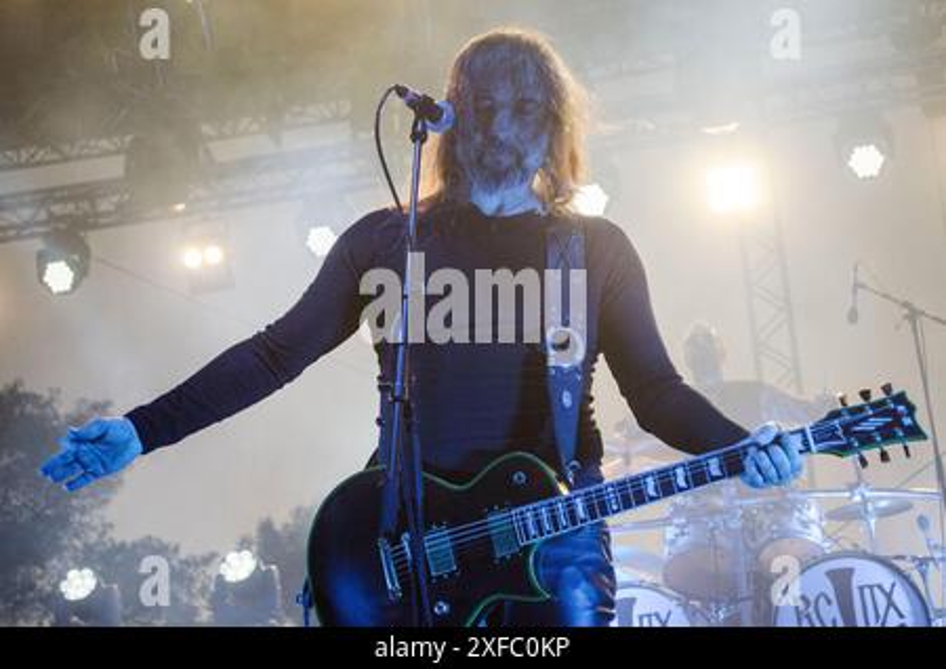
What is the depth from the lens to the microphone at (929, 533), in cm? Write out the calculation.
Edge pixels: (921, 513), (941, 559)
True size across the line of sight ≈ 34.3 cm
Apparent size = sqrt((941 - 921)^2 + (559 - 513)^2) = 50 px
Focal length ≈ 1000 px
Depth = focal length * true size / apparent size = 1000 * 34.3 / 50 = 686.0 cm
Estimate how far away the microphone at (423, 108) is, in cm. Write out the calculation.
Edge pixels: (394, 91), (454, 114)
True size across the line of sight ≈ 16.4 cm
Apparent size = sqrt((454 - 394)^2 + (114 - 91)^2) = 64 px
Depth = focal length * true size / apparent size = 1000 * 16.4 / 64 = 256.2 cm
